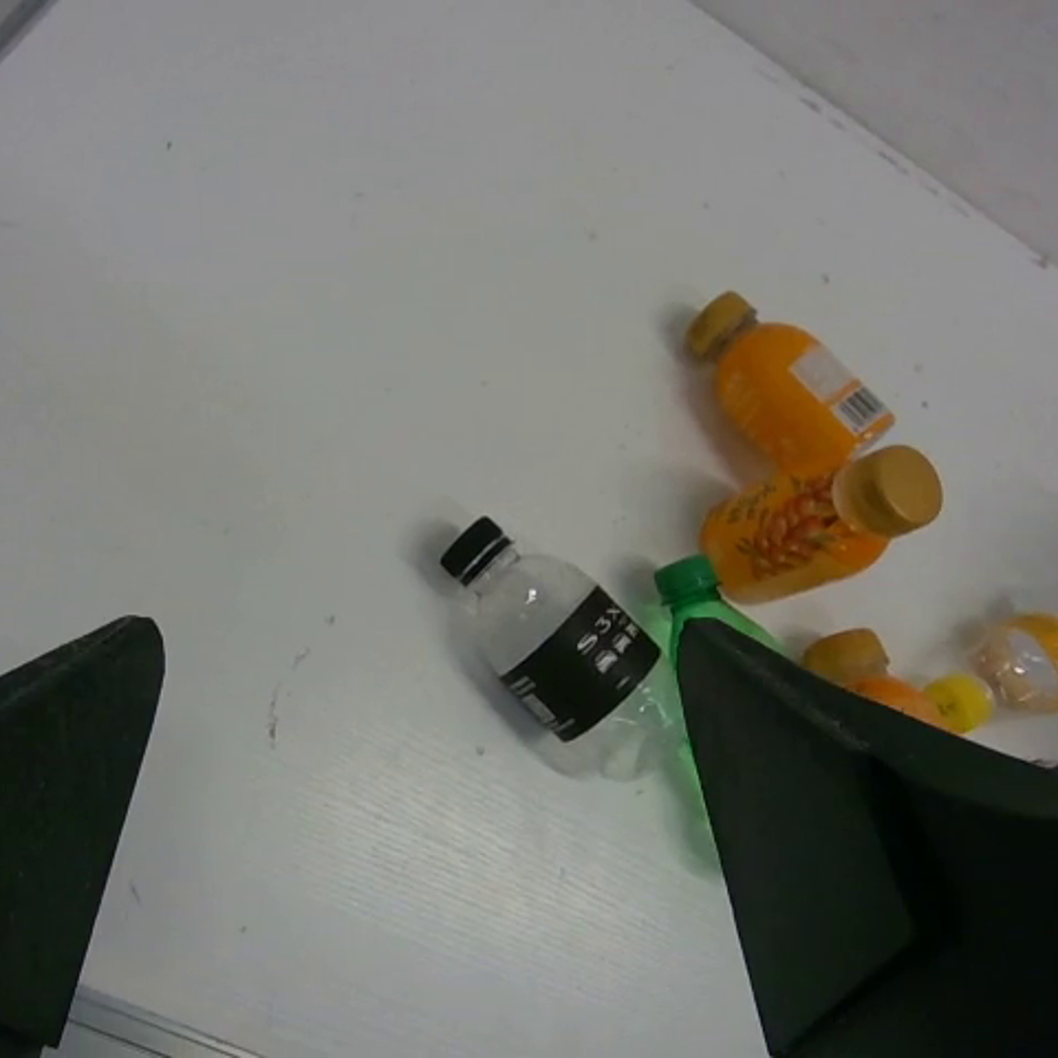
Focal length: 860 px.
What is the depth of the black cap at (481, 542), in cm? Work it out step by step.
True span ≈ 3.1 cm
Opposite edges: (449, 573), (499, 526)
Span in the image = √((499 − 449)² + (573 − 526)²) = 69 px
Distance from the camera = focal length × true span ÷ span in the image = 860 × 3.1 ÷ 69 = 38.6 cm
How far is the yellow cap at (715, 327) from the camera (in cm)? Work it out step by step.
True span ≈ 4.0 cm
Opposite edges: (691, 353), (743, 300)
Span in the image = √((743 − 691)² + (353 − 300)²) = 74 px
Distance from the camera = focal length × true span ÷ span in the image = 860 × 4.0 ÷ 74 = 46.5 cm
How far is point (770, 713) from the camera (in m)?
0.106
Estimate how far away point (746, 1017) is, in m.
0.405
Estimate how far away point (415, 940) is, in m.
0.365
